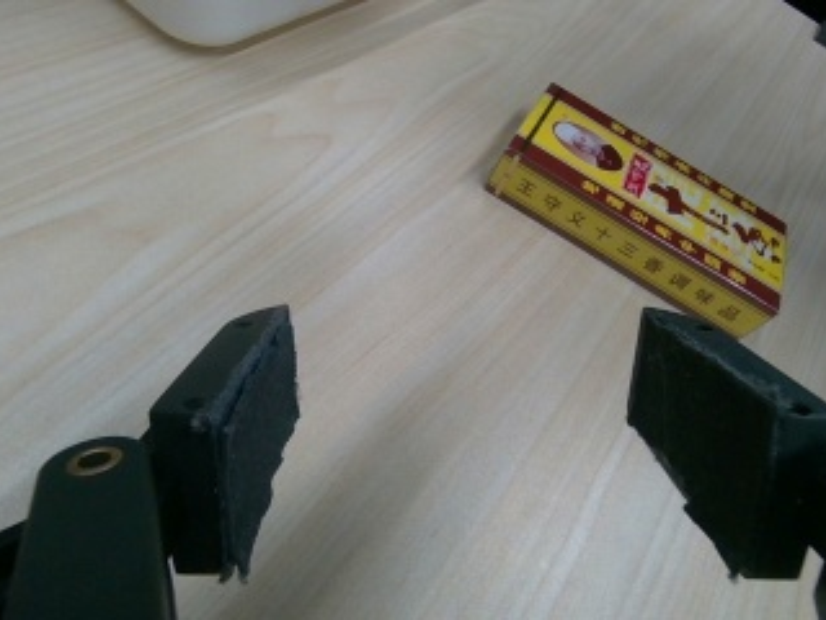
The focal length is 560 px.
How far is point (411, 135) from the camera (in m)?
0.234
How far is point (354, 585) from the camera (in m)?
0.139
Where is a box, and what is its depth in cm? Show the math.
Pixel: (584, 174)
Endpoints: (518, 133), (780, 293)
Apparent size = √((780 − 518)² + (293 − 133)²) = 307 px
Real size ≈ 11.7 cm
Depth = focal length × real size / apparent size = 560 × 11.7 / 307 = 21.3 cm
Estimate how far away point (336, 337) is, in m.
0.174
